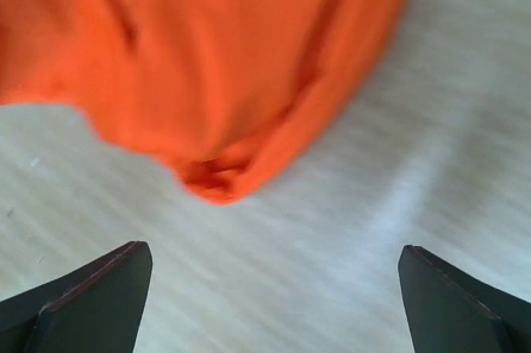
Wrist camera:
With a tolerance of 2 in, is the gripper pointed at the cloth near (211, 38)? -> yep
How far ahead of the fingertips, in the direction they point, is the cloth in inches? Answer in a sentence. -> In the gripper's forward direction, the gap from the tips to the cloth measures 4.4 in.
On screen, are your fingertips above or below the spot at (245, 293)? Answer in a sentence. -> The fingertips appear above the spot at (245, 293) in the image.
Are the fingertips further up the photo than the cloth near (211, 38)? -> Nope.
